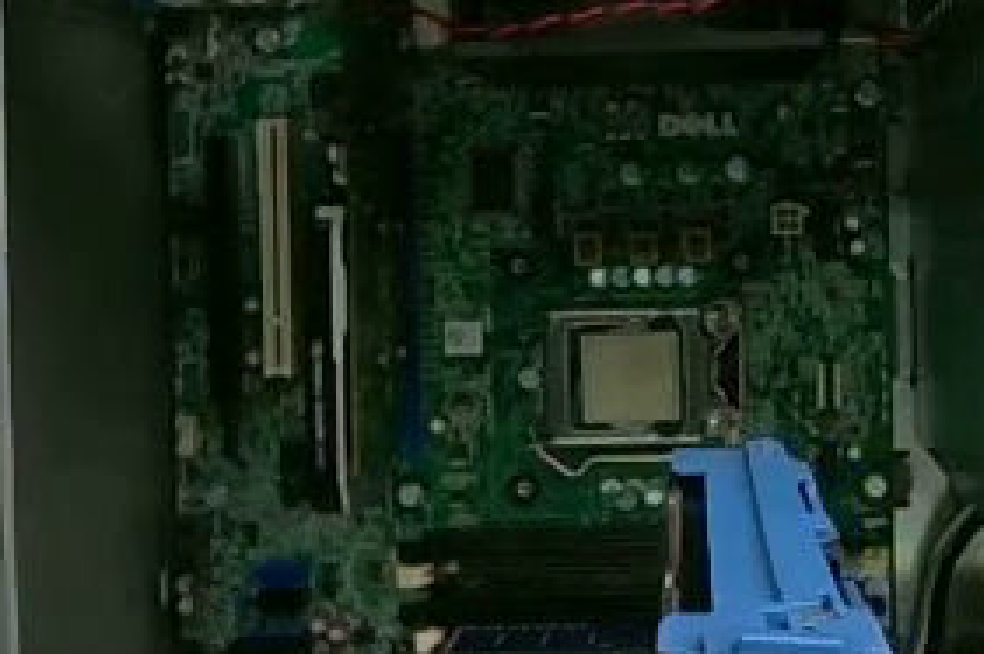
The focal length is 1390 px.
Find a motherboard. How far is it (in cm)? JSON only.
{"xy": [481, 281], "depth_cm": 46.6}
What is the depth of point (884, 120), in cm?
46.5
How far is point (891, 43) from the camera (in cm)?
45.2
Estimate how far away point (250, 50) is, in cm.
46.8
